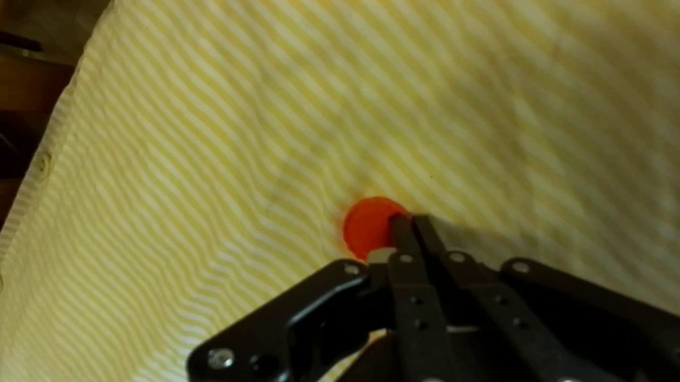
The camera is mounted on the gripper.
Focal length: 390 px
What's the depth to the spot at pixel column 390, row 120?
approximately 16.1 cm
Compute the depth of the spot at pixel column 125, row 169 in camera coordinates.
approximately 22.7 cm
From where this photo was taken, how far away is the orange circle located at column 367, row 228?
approximately 16.9 cm
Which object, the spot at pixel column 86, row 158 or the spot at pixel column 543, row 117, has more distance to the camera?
the spot at pixel column 86, row 158
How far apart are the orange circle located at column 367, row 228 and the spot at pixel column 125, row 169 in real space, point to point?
approximately 15.2 cm
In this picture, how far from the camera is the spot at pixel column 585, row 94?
approximately 12.9 cm
